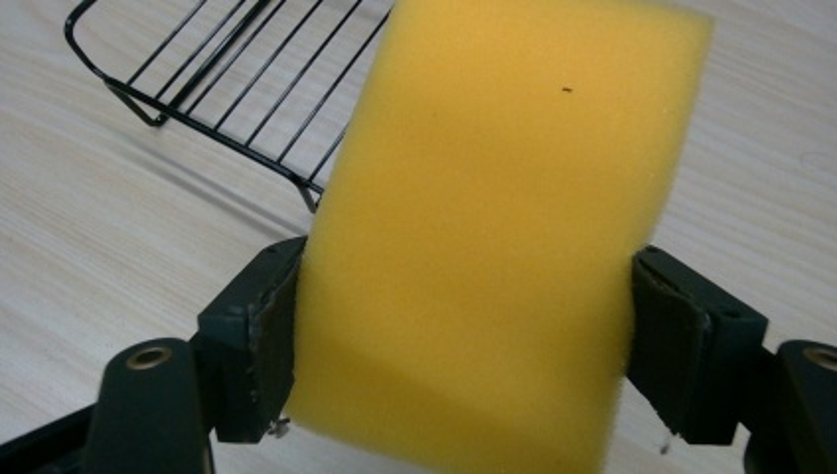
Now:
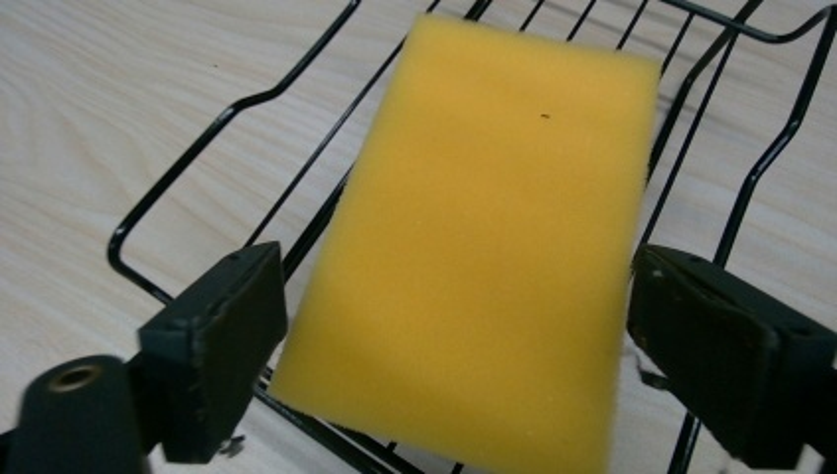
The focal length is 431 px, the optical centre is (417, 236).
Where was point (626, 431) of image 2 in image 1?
hidden
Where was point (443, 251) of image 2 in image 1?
moved
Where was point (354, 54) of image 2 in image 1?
out of view
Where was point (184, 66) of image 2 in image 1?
out of view
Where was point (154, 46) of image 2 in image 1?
out of view
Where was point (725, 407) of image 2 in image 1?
on the gripper
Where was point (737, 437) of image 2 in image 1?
on the gripper
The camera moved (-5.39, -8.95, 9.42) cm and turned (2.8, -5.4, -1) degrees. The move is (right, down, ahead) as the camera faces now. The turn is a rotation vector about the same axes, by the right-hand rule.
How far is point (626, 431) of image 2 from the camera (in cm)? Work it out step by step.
Match in image 1: hidden, so can't triangulate
Estimated depth ≈ 14.4 cm
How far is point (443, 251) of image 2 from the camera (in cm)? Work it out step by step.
Match in image 1: it moved, so can't triangulate
Estimated depth ≈ 10.4 cm
